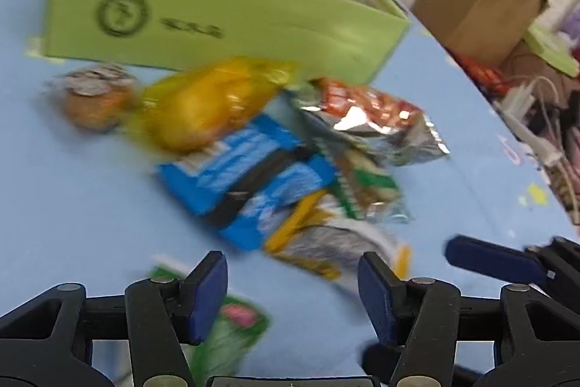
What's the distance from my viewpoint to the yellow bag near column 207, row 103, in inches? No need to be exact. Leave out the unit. 9
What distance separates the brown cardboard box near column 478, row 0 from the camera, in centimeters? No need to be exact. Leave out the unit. 87
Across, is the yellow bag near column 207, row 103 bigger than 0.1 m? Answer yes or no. No
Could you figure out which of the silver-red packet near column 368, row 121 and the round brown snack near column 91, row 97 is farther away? silver-red packet
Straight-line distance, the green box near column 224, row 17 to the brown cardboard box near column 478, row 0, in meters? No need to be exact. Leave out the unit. 0.78
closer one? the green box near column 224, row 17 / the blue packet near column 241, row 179 blue packet
